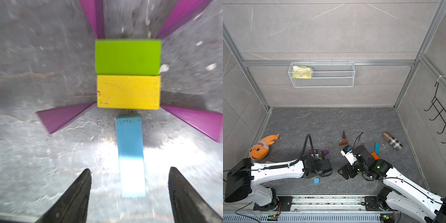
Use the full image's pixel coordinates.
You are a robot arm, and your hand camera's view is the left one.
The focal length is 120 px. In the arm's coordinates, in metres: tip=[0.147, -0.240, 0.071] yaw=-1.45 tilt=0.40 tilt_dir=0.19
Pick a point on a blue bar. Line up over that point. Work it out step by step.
Blue bar: at (131, 154)
Spot straight below the gripper: (130, 151)
Offset right in the picture ≈ 0.001 m
Offset up in the picture ≈ -0.003 m
Picture right, in the arm's axes = (cos(yaw), sin(yaw)) = (cos(-1.45), sin(-1.45)) = (0.121, -0.993)
Picture up, in the arm's axes = (-sin(yaw), cos(yaw)) = (0.993, 0.121)
Move = offset right × picture right + offset up × picture up = 0.001 × (0.121, -0.993) + (-0.003) × (0.993, 0.121) = (-0.003, -0.001) m
Target = tip + move = (0.147, -0.240) + (-0.003, -0.001) = (0.144, -0.241) m
Length of the move = √((-0.003)² + (-0.001)²) = 0.003 m
Already lined up (within 0.02 m)? 0.003 < 0.02, so yes
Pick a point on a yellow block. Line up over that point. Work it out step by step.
Yellow block: at (127, 91)
Spot straight below the gripper: (130, 151)
Offset right in the picture ≈ -0.002 m
Offset up in the picture ≈ 0.062 m
Picture right, in the arm's axes = (cos(yaw), sin(yaw)) = (cos(-1.45), sin(-1.45)) = (0.121, -0.993)
Picture up, in the arm's axes = (-sin(yaw), cos(yaw)) = (0.993, 0.121)
Move = offset right × picture right + offset up × picture up = -0.002 × (0.121, -0.993) + 0.062 × (0.993, 0.121) = (0.061, 0.009) m
Target = tip + move = (0.147, -0.240) + (0.061, 0.009) = (0.208, -0.231) m
Length of the move = √(0.061² + 0.009²) = 0.062 m
Already lined up (within 0.02 m)? 0.062 ≥ 0.02, so no
